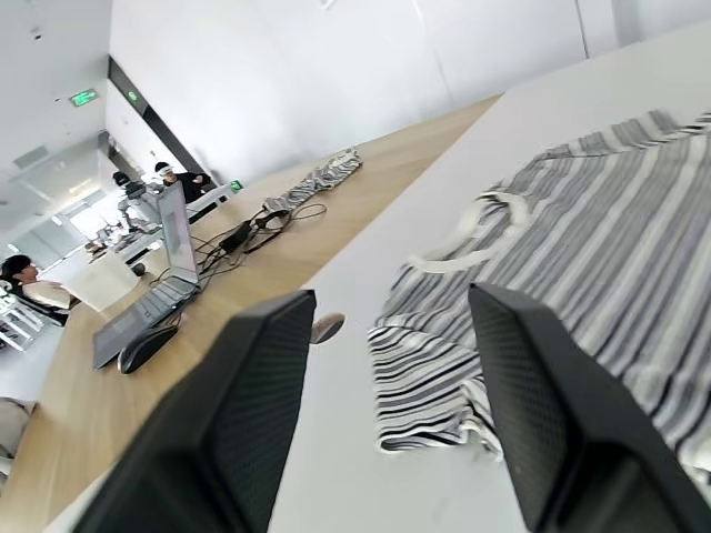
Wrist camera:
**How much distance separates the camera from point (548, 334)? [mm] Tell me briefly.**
That's 67 mm.

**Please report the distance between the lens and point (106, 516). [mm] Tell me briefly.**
43 mm, roughly.

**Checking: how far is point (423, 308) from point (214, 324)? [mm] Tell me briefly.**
roughly 402 mm

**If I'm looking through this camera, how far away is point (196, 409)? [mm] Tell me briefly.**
57 mm or so.

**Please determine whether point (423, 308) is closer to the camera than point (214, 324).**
Yes.

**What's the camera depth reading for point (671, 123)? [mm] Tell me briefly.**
Point (671, 123) sits about 361 mm away.

